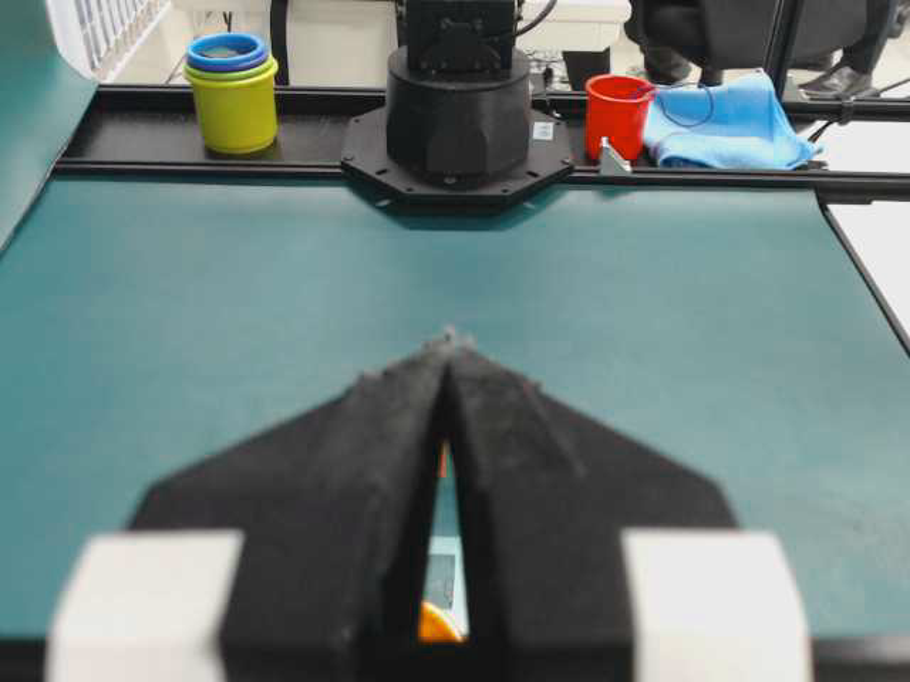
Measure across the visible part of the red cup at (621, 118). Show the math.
Actual size ≈ 5.5 cm
Edges: (586, 115), (645, 121)
Apparent size = √((645 - 586)² + (121 - 115)²) = 59 px
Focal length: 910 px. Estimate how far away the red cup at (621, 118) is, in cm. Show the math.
Distance from the camera = focal length × actual size / apparent size = 910 × 5.5 / 59 = 84.8 cm
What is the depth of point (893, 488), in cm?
50.7
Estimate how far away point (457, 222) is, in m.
0.785
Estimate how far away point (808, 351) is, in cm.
62.5
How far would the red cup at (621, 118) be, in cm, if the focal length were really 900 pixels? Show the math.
Distance from the camera = focal length × actual size / apparent size = 900 × 5.5 / 59 = 83.9 cm
